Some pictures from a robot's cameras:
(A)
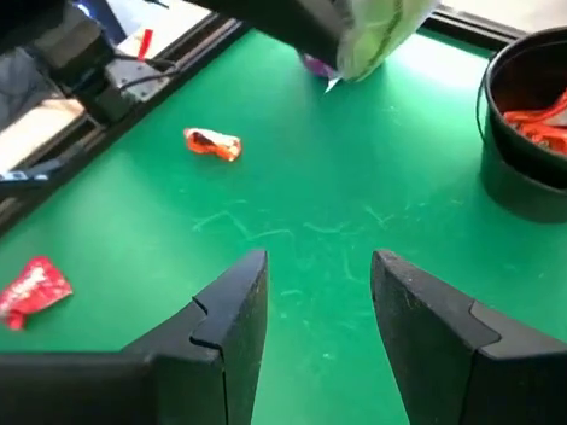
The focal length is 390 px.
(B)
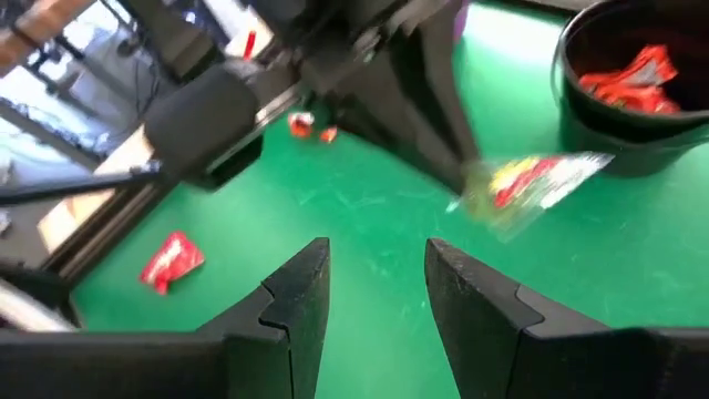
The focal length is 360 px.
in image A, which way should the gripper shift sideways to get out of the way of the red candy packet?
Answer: Right.
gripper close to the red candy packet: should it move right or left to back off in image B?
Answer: Right.
